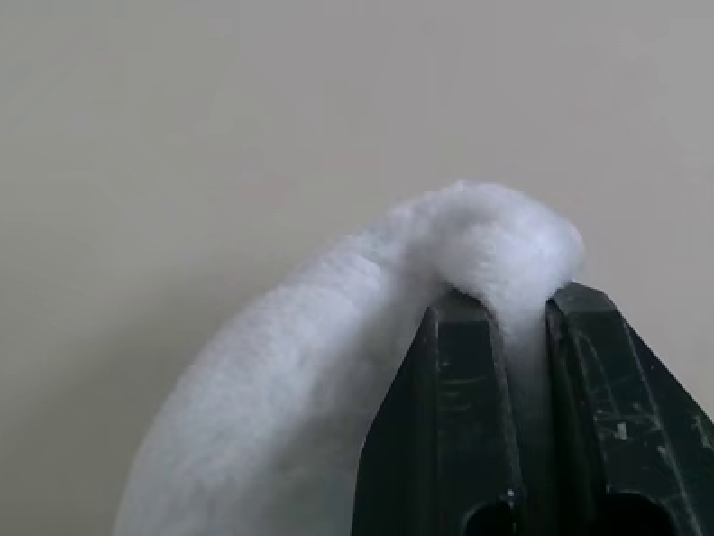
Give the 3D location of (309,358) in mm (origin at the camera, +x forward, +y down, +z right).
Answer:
(93, 12, -6)

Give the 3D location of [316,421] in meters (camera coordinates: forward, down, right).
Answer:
(0.090, 0.019, -0.005)

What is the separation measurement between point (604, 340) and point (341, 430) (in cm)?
3.5

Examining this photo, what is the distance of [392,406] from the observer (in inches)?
2.88

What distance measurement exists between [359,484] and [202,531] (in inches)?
0.91

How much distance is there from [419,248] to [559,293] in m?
0.022

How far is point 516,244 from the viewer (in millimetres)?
89

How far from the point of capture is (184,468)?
84 mm

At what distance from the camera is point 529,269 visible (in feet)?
0.285

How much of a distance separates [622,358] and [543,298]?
1.7cm

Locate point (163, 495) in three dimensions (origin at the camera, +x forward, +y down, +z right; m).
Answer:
(0.083, 0.025, -0.021)

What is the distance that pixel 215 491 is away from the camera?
8.2 cm

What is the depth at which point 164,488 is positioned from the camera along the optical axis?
0.273ft

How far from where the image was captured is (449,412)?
6.6cm

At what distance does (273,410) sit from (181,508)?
1.5 cm

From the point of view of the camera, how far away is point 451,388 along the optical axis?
0.069m

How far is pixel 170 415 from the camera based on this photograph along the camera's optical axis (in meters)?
0.091
